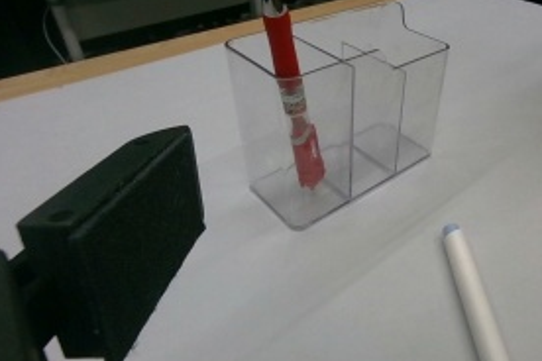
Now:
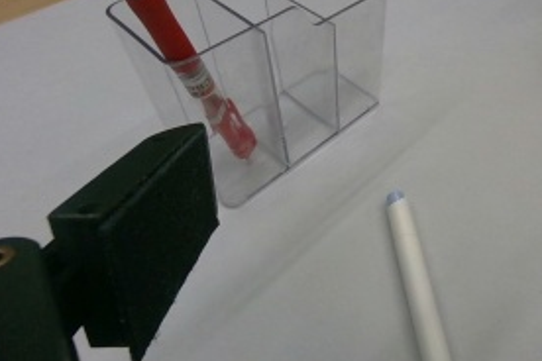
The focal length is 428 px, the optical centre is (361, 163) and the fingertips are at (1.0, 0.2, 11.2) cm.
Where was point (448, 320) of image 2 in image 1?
[508, 342]
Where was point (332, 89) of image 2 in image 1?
[395, 133]
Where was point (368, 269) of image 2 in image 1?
[425, 292]
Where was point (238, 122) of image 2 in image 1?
[315, 150]
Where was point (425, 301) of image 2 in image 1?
[485, 316]
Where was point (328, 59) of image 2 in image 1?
[397, 103]
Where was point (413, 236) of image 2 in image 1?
[470, 262]
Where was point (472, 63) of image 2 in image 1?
[514, 129]
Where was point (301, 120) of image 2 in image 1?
[361, 163]
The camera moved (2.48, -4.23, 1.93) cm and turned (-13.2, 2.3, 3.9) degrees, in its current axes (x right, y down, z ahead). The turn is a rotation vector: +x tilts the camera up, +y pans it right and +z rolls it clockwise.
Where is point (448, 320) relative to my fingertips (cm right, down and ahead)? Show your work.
Same point in image 1: (508, 342)
Lens distortion: small
Without the rotation = (508, 342) rotated by (13.2, -2.3, -3.9) degrees = (488, 224)
Parallax in y = 224 - 320 = -96 px
Pixels from centre = 224 - 163 = 61 px
Depth = (focal length · move down - pixels from centre · move ahead) / parallax = (428 · (-4.23) - 61 · 1.93) / (-96) = (-1810.44 - 117.73) / (-96) = -1928.17 / (-96) = 20.1 cm
Right of the camera = (x - centre x) · depth / focal length = (448 - 361) · 20.1 / 428 = 4.1 cm
Down from the camera = (y - centre y) · depth / focal length = (320 - 163) · 20.1 / 428 = 7.4 cm
From the fingertips = (right, down, depth) - fingertips = (4.1, 7.4, 20.1) - (1.0, 0.2, 11.2) = (3.1, 7.2, 8.9) cm
Between the fingers? no
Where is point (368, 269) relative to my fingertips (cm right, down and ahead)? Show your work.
Same point in image 1: (425, 292)
Lens distortion: small
Without the rotation = (425, 292) rotated by (13.2, -2.3, -3.9) degrees = (410, 186)
Parallax in y = 186 - 269 = -83 px
Pixels from centre = 186 - 163 = 23 px
Depth = (focal length · move down - pixels from centre · move ahead) / parallax = (428 · (-4.23) - 23 · 1.93) / (-83) = (-1810.44 - 44.39) / (-83) = -1854.83 / (-83) = 22.3 cm
Right of the camera = (x - centre x) · depth / focal length = (368 - 361) · 22.3 / 428 = 0.4 cm
Down from the camera = (y - centre y) · depth / focal length = (269 - 163) · 22.3 / 428 = 5.5 cm
From the fingertips = (right, down, depth) - fingertips = (0.4, 5.5, 22.3) - (1.0, 0.2, 11.2) = (-0.6, 5.3, 11.1) cm
Between the fingers? no
